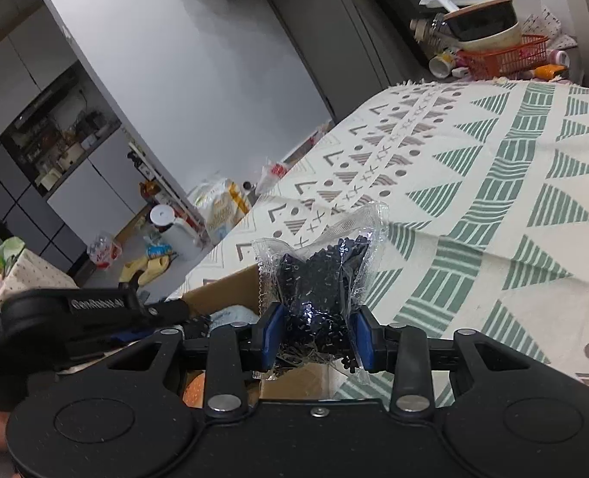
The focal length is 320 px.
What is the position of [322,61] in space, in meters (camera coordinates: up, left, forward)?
(0.896, -0.128, 1.446)

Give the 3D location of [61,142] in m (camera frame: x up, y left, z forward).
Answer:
(0.805, 2.024, 2.139)

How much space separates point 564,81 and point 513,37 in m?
0.130

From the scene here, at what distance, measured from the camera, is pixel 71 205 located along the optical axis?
6.687ft

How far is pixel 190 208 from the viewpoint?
1493 millimetres

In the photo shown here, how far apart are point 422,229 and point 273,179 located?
1.183 m

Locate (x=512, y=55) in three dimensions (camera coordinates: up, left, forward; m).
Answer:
(0.355, -0.411, 0.434)

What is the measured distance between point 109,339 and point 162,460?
135mm

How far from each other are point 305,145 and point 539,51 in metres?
1.289

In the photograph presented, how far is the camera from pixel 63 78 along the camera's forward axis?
1.849m

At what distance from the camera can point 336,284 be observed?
0.127m

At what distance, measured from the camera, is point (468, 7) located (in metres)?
0.404

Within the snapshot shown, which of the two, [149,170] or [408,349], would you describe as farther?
[149,170]

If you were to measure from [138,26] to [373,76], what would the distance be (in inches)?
42.56

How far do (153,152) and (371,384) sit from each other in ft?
4.321

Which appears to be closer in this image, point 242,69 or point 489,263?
point 489,263

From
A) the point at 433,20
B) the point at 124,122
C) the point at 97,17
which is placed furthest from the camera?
the point at 124,122

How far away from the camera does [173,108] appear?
125.2cm

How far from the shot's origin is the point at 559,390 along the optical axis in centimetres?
4.6

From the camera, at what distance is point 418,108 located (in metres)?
0.540

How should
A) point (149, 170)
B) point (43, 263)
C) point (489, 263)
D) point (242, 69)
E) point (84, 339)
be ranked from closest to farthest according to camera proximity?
point (84, 339), point (489, 263), point (43, 263), point (242, 69), point (149, 170)

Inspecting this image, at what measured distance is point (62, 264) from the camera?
2452mm
